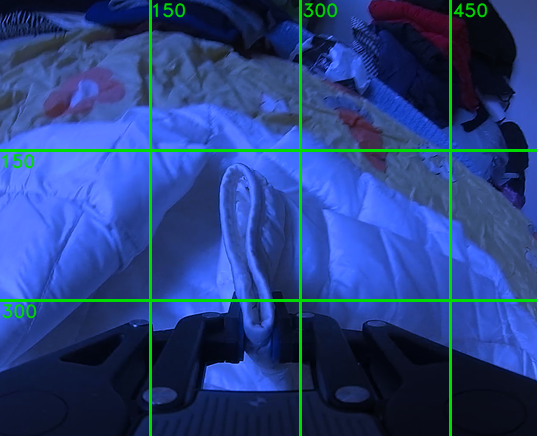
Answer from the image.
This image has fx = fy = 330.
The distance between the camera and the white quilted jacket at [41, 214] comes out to 5.2 in.
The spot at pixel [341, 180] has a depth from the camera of 10.5 in.
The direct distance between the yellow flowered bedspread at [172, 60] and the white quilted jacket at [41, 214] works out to 11.3 in.
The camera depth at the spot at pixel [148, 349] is 3.2 in.
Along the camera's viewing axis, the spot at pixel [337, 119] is 18.2 in out.
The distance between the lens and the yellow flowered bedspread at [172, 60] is 13.8 in.
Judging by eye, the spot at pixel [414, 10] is 47.2 in from the camera.
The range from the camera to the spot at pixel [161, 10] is 16.5 in.
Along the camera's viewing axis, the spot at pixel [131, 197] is 5.6 in out.
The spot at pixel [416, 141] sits 22.0 in from the camera.
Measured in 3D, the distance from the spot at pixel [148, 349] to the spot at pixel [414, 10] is 65.5 in.
